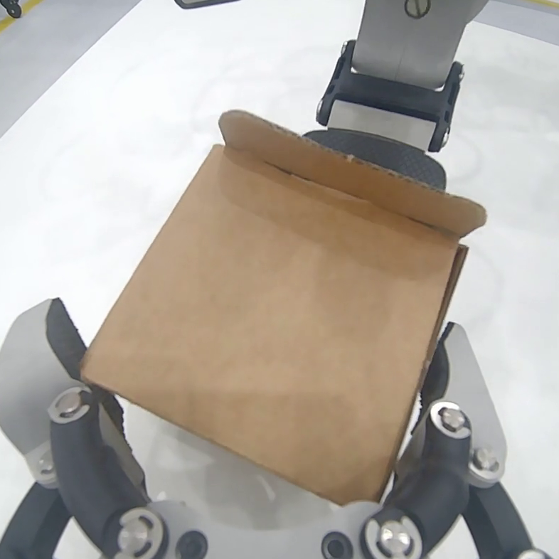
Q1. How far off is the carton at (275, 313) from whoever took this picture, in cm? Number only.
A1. 9.7

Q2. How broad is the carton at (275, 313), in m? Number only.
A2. 0.089

